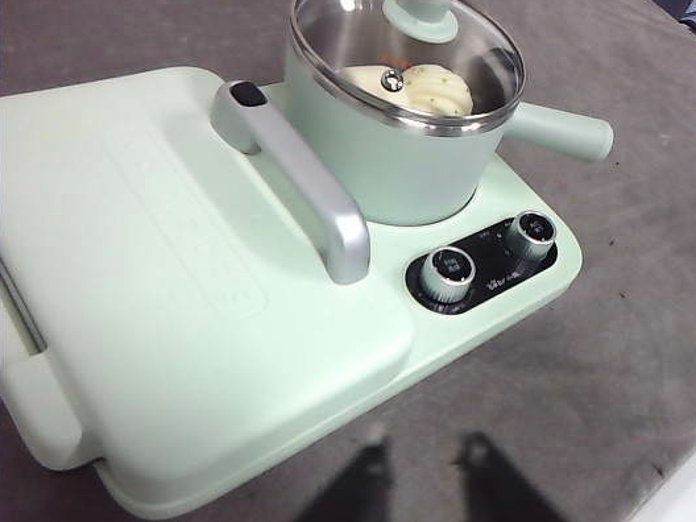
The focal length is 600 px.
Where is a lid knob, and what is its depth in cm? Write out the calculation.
Pixel: (423, 16)
Edges: (386, 18), (455, 18)
Size in pixels = 455 - 386 = 69 px
True size ≈ 4.2 cm
Distance = focal length × true size / size in pixels = 600 × 4.2 / 69 = 36.5 cm
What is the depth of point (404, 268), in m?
0.39
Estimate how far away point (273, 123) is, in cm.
33.1
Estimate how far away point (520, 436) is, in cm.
41.3
